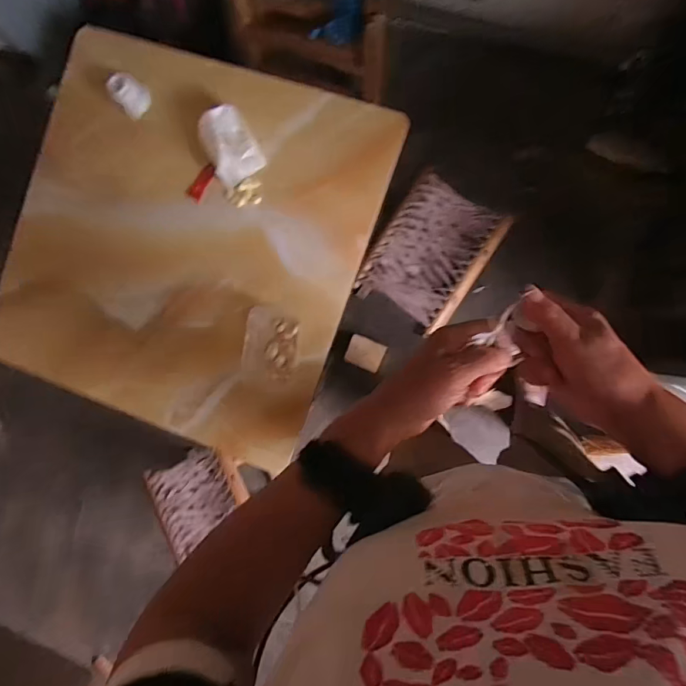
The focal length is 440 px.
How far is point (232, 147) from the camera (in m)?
0.862
